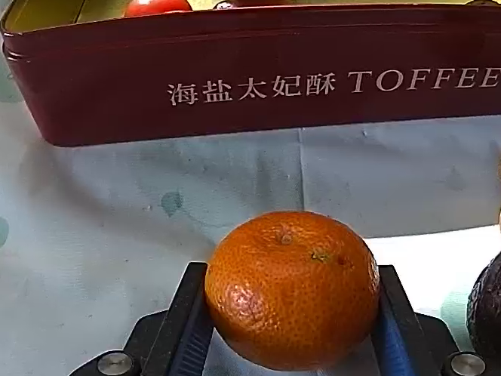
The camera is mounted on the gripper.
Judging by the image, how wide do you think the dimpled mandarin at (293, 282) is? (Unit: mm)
40 mm
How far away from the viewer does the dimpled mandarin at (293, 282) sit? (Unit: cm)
9.5 cm
